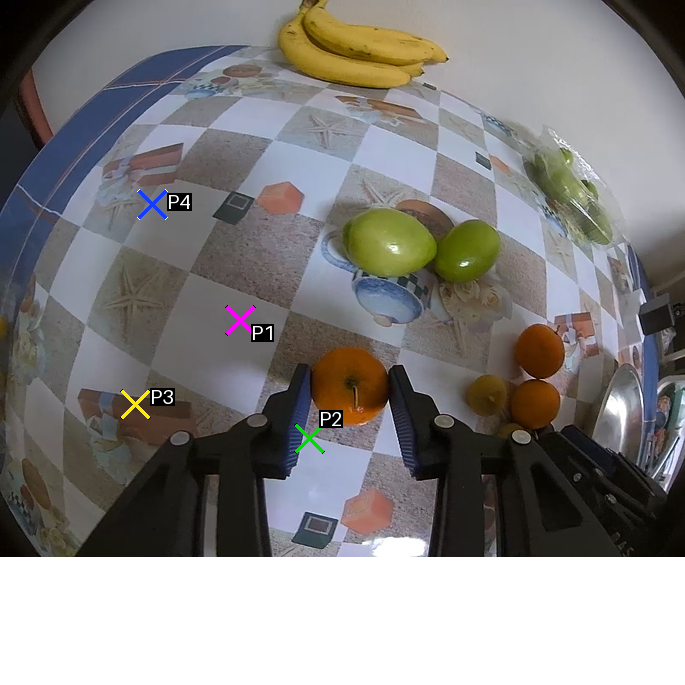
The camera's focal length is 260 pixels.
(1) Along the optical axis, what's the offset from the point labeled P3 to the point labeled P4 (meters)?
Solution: 0.036
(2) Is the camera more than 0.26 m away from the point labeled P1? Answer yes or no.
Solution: No
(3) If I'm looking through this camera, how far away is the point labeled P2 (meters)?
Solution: 0.121
